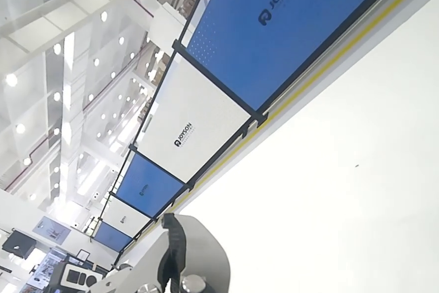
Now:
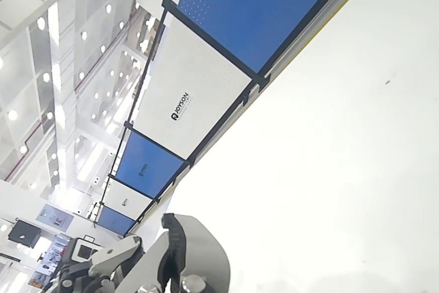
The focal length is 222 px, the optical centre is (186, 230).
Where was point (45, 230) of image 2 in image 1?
[40, 242]
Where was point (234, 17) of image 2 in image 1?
[237, 61]
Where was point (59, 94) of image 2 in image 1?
[67, 113]
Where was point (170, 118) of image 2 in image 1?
[173, 144]
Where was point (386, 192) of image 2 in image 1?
[349, 259]
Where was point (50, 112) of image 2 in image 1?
[57, 128]
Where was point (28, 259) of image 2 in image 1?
[19, 270]
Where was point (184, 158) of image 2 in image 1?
[184, 181]
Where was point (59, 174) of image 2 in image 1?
[60, 187]
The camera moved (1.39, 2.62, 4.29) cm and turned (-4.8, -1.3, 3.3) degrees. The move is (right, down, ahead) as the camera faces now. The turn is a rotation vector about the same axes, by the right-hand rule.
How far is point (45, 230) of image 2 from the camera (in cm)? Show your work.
Same point in image 1: (40, 242)
Lens distortion: small
Without the rotation = (40, 242) rotated by (4.8, 1.3, -3.3) degrees = (48, 231)
Shift in x = 48 - 45 = 3 px, too small to triangulate
Estimated depth ≈ 360.5 cm
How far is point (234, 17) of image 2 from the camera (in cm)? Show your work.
Same point in image 1: (237, 61)
Lens distortion: small
Without the rotation = (237, 61) rotated by (4.8, 1.3, -3.3) degrees = (235, 25)
Shift in y = 25 - 17 = 8 px, too small to triangulate
Estimated depth ≈ 168.2 cm
